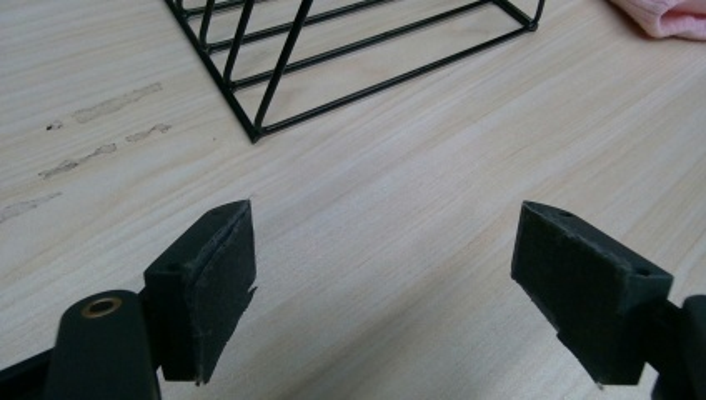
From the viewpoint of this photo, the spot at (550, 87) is 0.204 m away.
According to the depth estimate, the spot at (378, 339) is 0.129 m from the camera.
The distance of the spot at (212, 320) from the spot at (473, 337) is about 0.098 m.
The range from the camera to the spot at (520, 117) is 0.190 m.
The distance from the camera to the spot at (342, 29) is 0.211 m.
